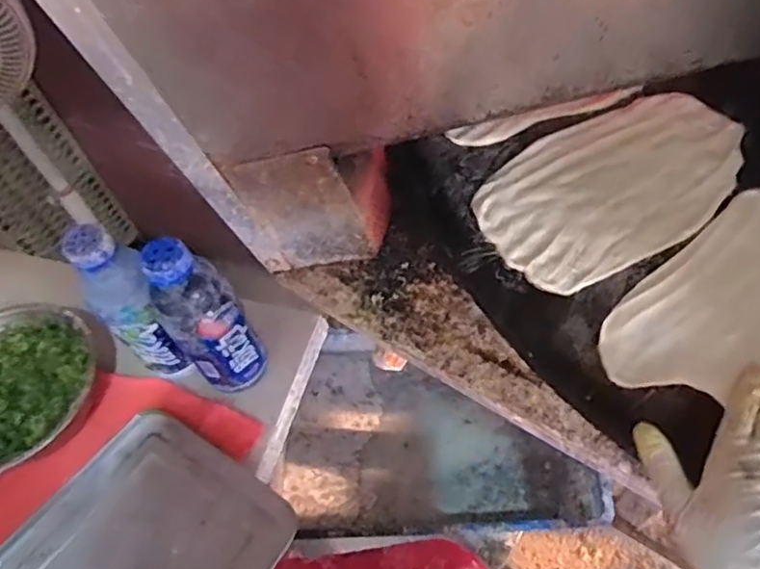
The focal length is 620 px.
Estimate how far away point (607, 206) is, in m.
0.558
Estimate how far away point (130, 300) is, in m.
0.579
